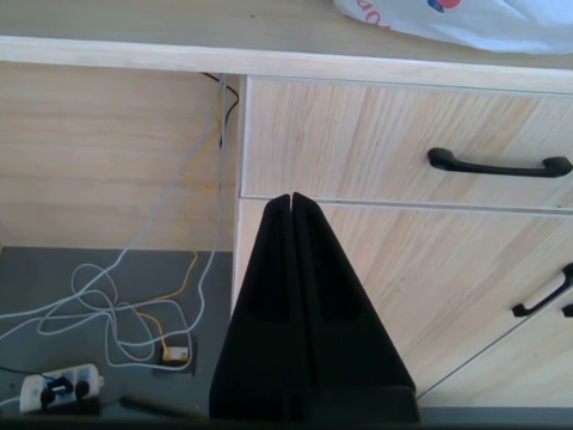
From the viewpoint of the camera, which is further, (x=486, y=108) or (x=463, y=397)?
(x=463, y=397)

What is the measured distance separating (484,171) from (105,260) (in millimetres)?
1072

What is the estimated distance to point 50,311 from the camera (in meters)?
1.038

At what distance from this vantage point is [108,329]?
1.032 m

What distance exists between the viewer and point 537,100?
1.033 feet

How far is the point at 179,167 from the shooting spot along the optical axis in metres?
0.942

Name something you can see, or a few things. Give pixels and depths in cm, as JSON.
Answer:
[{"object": "wood-grain drawers", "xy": [420, 142], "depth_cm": 33.7}]

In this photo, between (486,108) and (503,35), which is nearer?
(503,35)

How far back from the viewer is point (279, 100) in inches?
11.73

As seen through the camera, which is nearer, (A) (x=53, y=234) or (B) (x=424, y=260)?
(B) (x=424, y=260)

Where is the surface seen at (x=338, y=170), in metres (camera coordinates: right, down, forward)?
(0.046, -0.038, 0.352)

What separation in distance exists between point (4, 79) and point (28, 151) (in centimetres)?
17.9

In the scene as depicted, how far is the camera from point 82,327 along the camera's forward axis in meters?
1.026

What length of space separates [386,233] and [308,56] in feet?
0.670

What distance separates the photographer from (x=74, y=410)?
0.904 metres

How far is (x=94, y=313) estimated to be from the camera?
1.049 metres

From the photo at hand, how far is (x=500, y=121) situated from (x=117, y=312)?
40.17 inches

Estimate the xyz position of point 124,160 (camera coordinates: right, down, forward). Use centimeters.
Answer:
(-37.3, -12.6, 92.1)
